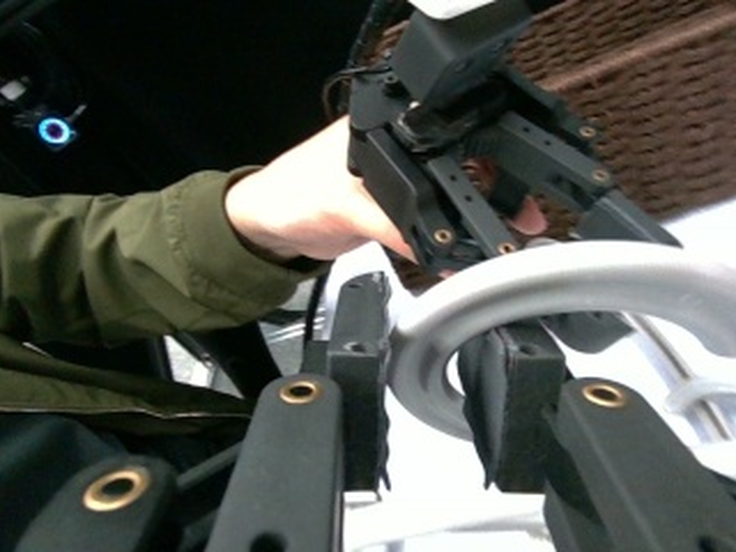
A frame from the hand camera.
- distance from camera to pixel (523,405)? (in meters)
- 0.080 m
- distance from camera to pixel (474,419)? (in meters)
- 0.094 m
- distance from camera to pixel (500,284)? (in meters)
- 0.086 m
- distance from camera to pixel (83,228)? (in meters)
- 0.382 m
